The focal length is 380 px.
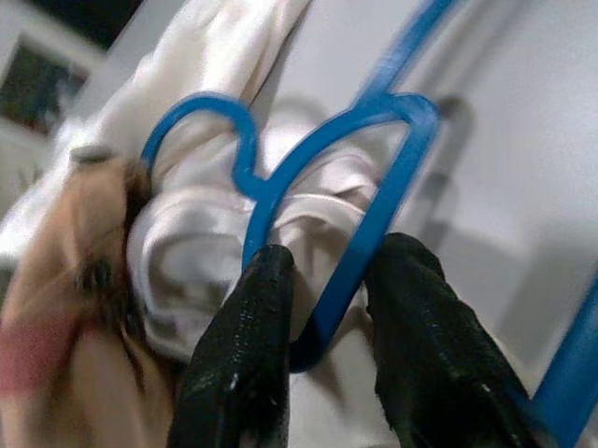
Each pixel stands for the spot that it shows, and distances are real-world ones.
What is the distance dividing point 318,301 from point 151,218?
0.06 m

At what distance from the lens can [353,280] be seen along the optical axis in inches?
3.44

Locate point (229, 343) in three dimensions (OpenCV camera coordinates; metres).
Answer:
(-0.012, 0.021, 0.063)

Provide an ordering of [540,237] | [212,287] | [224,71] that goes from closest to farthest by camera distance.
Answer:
[540,237]
[212,287]
[224,71]

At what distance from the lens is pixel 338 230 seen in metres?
0.10

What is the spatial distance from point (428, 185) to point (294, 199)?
0.124 feet

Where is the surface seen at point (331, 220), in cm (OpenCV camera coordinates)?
(0.9, 0.0, 10.4)

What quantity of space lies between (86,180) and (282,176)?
6.0cm

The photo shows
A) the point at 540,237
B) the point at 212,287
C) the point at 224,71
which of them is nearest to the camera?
the point at 540,237

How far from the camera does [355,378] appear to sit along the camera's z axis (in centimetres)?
8.7

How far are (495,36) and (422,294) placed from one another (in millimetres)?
84

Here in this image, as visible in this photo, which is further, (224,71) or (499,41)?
(224,71)

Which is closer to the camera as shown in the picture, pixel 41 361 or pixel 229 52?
pixel 41 361

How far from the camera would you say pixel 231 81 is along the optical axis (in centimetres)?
18.6

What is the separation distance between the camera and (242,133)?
0.459 ft

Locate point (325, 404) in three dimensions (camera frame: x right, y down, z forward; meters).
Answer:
(0.006, 0.044, 0.088)

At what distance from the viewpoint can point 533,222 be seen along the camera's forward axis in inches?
3.39

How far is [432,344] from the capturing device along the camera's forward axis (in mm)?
62

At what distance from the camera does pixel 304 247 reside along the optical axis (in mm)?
105

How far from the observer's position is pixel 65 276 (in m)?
0.10

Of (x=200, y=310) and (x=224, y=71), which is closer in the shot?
(x=200, y=310)

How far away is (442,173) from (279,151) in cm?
5.3
